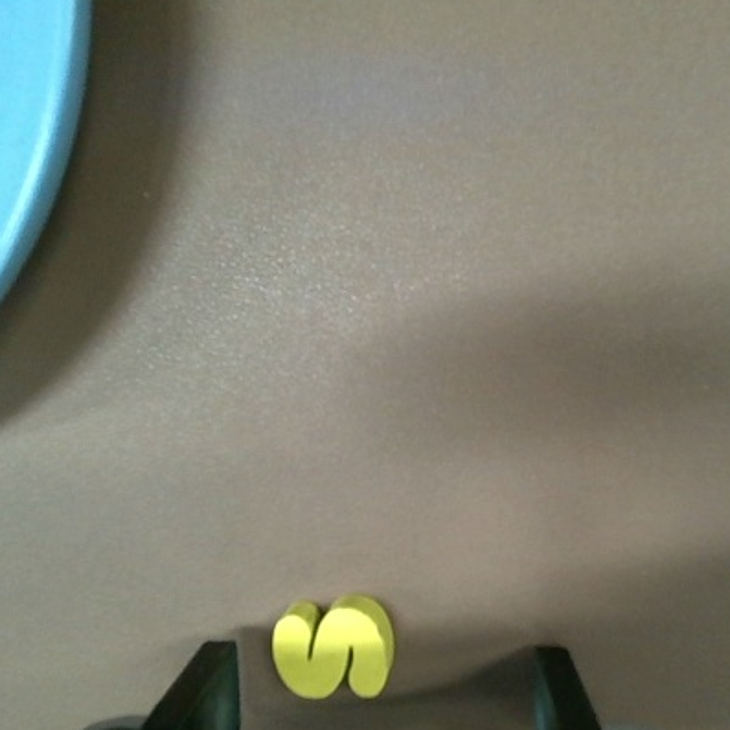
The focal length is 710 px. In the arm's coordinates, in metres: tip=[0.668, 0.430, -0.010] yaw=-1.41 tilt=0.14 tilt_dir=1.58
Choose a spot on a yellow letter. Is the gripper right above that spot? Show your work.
Yellow letter: pixel (313, 650)
Going straight down, the gripper lands at: (388, 677)
Offset right in the picture ≈ -0.012 m
Offset up in the picture ≈ 0.014 m
Picture right, in the arm's axes = (cos(yaw), sin(yaw)) = (cos(-1.41), sin(-1.41)) = (0.160, -0.987)
Picture up, in the arm's axes = (-sin(yaw), cos(yaw)) = (0.987, 0.160)
Move = offset right × picture right + offset up × picture up = -0.012 × (0.160, -0.987) + 0.014 × (0.987, 0.160) = (0.012, 0.014) m
New position = tip + move = (0.668, 0.430) + (0.012, 0.014) = (0.680, 0.444) m
Length of the move = √(0.012² + 0.014²) = 0.018 m
Lined up (within 0.02 m)? 0.018 < 0.02, so yes
